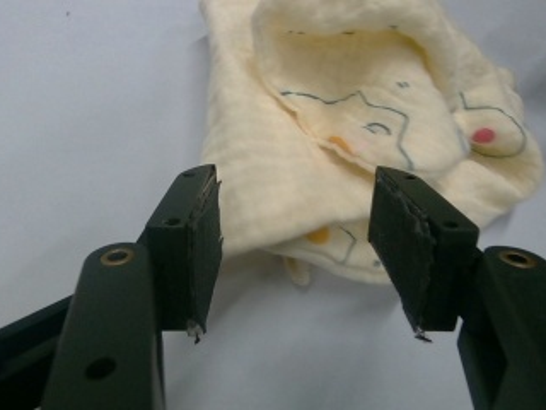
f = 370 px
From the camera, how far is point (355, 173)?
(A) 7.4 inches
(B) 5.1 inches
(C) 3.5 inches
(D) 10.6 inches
B
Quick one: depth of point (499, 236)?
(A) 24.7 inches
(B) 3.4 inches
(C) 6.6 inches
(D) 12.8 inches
C
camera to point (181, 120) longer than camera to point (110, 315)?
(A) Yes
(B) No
A
